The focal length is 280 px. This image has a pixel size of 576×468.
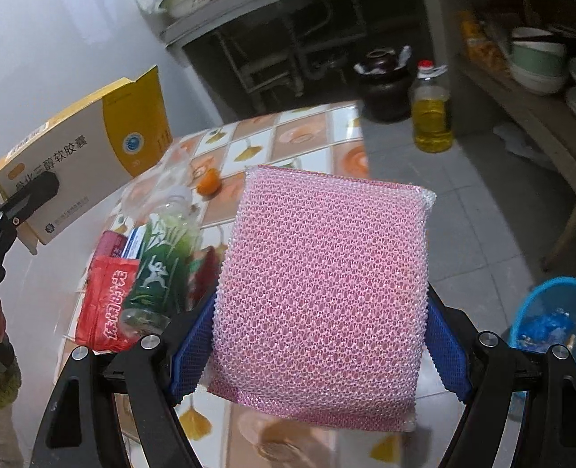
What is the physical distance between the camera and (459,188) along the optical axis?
2.479ft

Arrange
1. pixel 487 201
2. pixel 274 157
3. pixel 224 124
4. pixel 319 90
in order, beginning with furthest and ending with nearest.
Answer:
pixel 319 90
pixel 224 124
pixel 487 201
pixel 274 157

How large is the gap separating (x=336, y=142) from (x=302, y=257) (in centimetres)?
30.5

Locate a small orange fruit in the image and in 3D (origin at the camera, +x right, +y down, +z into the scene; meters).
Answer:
[208,181], at (-0.120, -0.076, 0.394)

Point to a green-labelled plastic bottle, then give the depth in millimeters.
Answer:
[162, 260], 277 millimeters

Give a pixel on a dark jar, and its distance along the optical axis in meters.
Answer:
(381,86), 0.937 meters

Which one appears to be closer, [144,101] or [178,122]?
[144,101]

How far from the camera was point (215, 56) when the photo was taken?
1.151 m

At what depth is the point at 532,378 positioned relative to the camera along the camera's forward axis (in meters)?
0.048

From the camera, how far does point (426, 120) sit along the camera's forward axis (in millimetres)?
818

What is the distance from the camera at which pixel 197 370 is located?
0.265 ft

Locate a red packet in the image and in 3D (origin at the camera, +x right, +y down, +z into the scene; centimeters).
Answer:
(106,305), at (-23.4, 9.3, 28.9)

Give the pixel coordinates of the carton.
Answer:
[87, 149]

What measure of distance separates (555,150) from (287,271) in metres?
0.587

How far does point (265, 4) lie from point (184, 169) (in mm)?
738

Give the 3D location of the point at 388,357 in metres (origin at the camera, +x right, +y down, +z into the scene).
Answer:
(0.033, 0.043, 0.083)

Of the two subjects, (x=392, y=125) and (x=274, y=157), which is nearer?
(x=274, y=157)

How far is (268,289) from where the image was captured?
95 mm

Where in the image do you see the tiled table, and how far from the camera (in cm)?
(301, 135), 41.0 cm

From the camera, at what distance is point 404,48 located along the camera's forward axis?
33.98 inches

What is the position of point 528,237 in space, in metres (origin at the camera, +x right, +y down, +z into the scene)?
(0.668, 0.024, 0.558)

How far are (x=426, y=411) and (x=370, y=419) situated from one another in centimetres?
57.1

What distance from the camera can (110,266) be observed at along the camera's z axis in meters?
0.325
